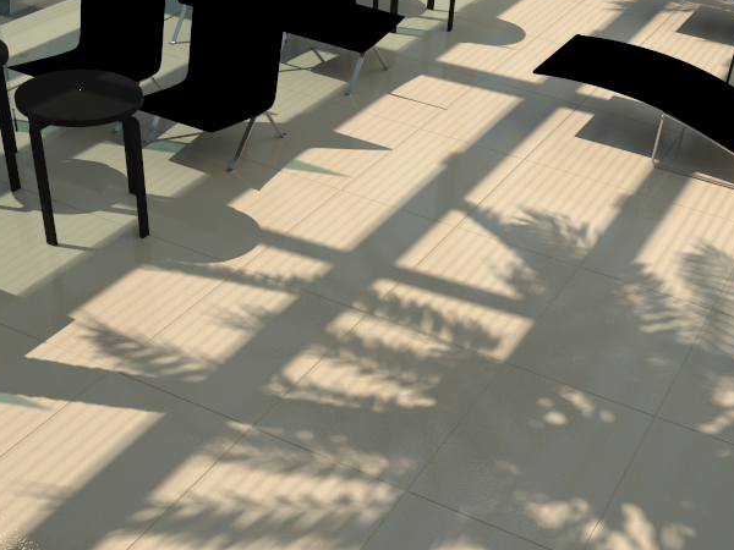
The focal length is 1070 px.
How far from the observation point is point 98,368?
17.5 ft

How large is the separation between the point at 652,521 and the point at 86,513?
8.08 ft

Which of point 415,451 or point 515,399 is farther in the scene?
point 515,399

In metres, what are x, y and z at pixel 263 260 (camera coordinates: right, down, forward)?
(-0.59, -0.07, 6.25)

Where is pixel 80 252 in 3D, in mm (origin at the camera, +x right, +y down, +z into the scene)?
(-1626, -116, 6216)

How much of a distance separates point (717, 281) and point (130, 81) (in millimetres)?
3615

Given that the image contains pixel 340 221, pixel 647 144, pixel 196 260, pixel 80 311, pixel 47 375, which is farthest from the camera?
pixel 647 144

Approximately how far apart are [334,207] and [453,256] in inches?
34.7

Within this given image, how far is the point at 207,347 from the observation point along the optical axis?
551 centimetres

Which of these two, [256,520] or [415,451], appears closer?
[256,520]

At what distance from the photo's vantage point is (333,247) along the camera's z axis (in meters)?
6.42

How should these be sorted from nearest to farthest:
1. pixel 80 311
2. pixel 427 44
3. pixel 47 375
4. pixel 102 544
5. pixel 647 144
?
pixel 102 544 < pixel 47 375 < pixel 80 311 < pixel 647 144 < pixel 427 44

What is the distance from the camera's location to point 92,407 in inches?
199

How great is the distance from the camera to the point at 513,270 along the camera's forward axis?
6316 millimetres

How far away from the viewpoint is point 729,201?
723 cm

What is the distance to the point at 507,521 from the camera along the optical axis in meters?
4.55

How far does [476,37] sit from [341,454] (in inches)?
218

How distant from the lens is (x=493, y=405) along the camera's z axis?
5.24 m

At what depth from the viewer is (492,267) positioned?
20.8 ft

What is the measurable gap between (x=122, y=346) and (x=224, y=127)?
1.96m

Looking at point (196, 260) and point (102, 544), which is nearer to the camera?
point (102, 544)

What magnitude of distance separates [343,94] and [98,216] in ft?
8.06

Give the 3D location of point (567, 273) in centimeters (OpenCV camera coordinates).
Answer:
(119, -1, 633)
